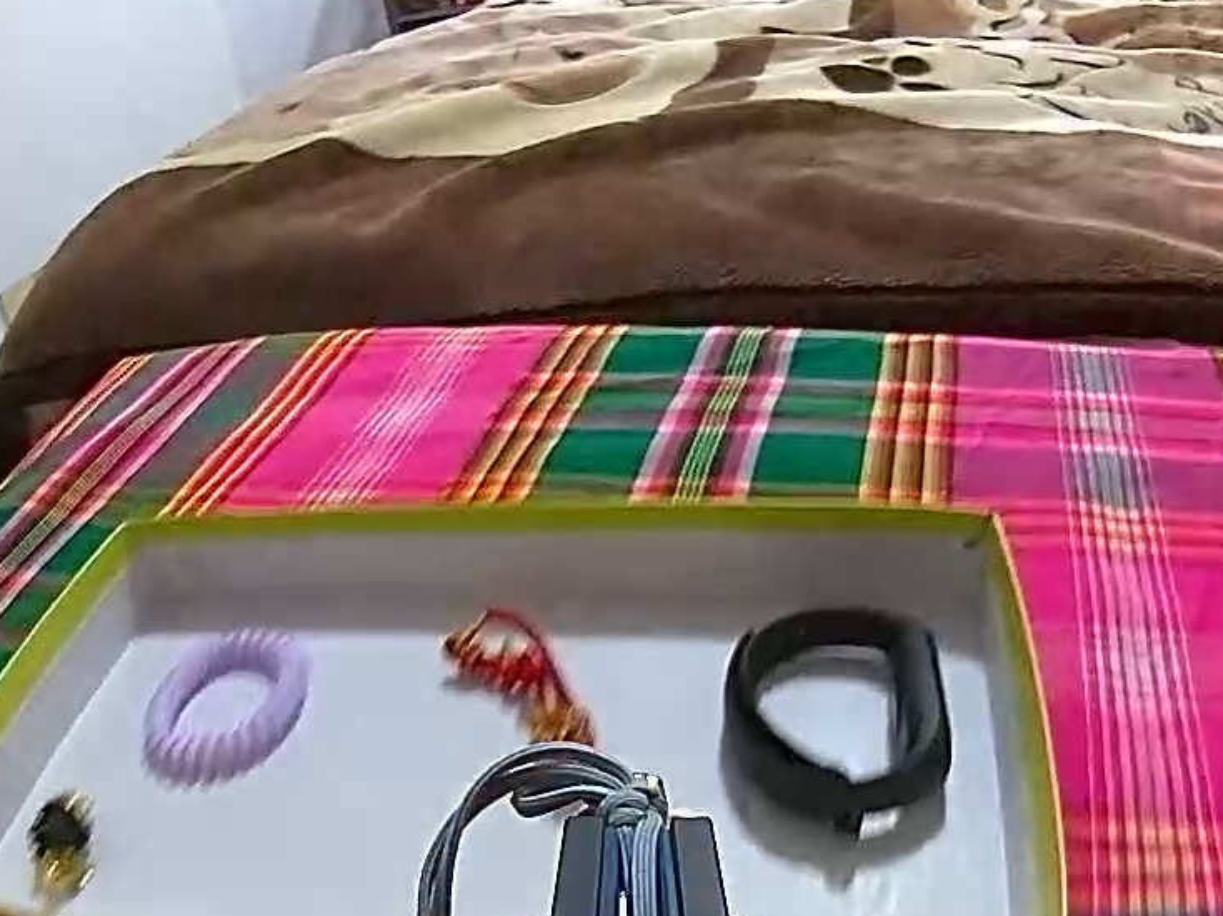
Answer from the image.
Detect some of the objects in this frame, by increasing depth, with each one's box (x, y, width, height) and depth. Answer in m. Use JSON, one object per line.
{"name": "black wristband", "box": [725, 608, 228, 226], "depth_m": 0.227}
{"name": "black gold hair claw", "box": [27, 791, 66, 108], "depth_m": 0.240}
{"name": "purple coiled hair tie", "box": [143, 630, 167, 156], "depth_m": 0.265}
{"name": "red string bracelet", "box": [443, 608, 152, 136], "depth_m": 0.287}

